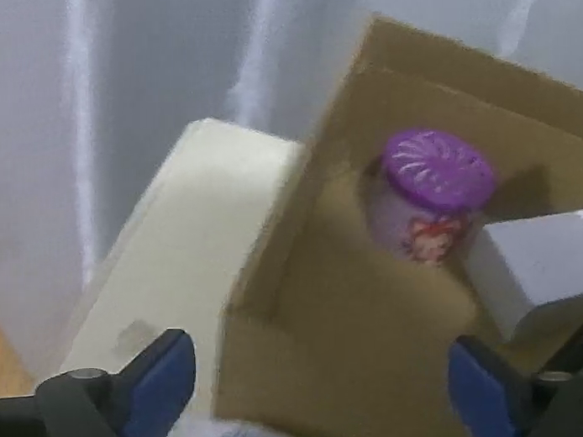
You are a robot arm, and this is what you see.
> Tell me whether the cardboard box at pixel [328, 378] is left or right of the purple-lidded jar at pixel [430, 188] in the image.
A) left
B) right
A
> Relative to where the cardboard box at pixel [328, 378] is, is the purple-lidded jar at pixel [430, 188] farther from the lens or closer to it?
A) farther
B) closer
A
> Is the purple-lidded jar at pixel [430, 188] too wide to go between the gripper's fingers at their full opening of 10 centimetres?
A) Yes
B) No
B
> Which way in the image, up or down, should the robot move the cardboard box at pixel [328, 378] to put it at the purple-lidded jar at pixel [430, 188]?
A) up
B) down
A
